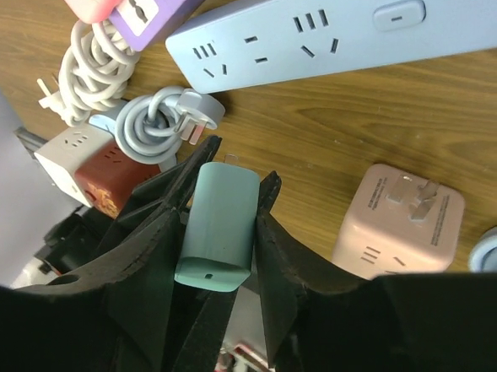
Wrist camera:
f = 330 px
**Turn the picture a quarter turn clockwise: would the pink adapter at pixel x=402, y=222 be below or above the teal plug at pixel x=214, y=262?**
below

**On a mirror-reversed display of this view, which side of the pink adapter at pixel x=402, y=222 would the teal plug at pixel x=214, y=262 show up on, right or left?**
right

